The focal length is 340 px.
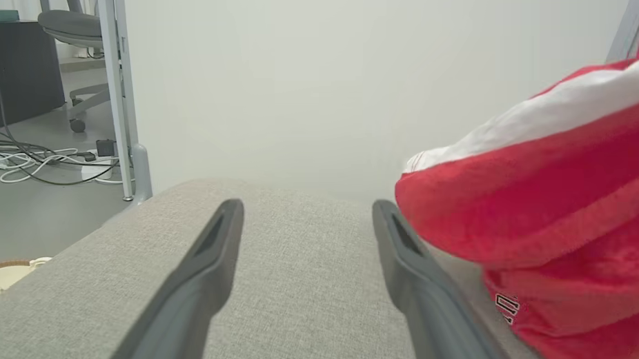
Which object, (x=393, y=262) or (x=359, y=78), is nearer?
(x=393, y=262)

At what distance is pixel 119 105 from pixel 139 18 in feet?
1.047

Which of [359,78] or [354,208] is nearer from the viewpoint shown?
[354,208]

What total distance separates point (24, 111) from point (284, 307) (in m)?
2.060

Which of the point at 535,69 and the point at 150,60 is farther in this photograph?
the point at 150,60

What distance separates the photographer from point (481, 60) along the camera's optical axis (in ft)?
2.018

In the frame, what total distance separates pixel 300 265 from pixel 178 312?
0.263 metres

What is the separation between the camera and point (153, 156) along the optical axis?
920mm

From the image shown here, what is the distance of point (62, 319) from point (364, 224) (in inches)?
12.04

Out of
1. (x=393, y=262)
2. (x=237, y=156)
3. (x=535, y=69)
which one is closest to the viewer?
(x=393, y=262)

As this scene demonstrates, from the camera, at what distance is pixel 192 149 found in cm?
87.1

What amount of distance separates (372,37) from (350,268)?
491 mm

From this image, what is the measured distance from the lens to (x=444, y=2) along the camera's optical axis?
597 mm

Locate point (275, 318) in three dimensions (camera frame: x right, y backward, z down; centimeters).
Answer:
(-3.4, -26.1, 11.0)

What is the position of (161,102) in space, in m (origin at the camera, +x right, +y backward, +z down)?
(-0.394, -0.842, -0.192)

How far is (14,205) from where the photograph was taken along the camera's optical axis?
1.066 meters

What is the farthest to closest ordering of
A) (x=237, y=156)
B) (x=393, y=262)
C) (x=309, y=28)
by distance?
(x=237, y=156) > (x=309, y=28) > (x=393, y=262)

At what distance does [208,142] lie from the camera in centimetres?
84.9

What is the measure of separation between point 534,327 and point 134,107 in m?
0.944

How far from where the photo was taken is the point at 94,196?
115.2 centimetres

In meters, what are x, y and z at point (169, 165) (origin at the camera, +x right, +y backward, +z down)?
(-0.406, -0.914, -0.036)

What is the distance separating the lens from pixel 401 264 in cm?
7.8

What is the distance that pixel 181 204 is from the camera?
16.87 inches
